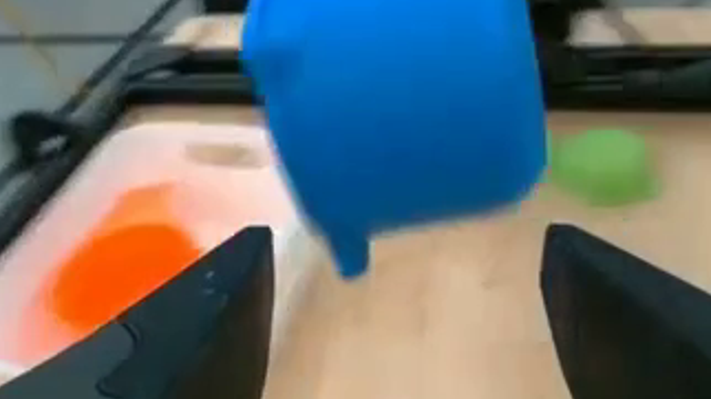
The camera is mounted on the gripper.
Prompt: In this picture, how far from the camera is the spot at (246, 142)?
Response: 46.6 centimeters

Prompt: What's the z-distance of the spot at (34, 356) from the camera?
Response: 37.2 centimeters

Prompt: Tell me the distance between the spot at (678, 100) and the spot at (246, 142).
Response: 32.6 centimeters

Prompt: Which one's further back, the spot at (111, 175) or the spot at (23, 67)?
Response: the spot at (23, 67)

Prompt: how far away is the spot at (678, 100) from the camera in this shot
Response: 53.8 centimeters

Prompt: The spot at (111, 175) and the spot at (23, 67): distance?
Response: 246.0 centimeters

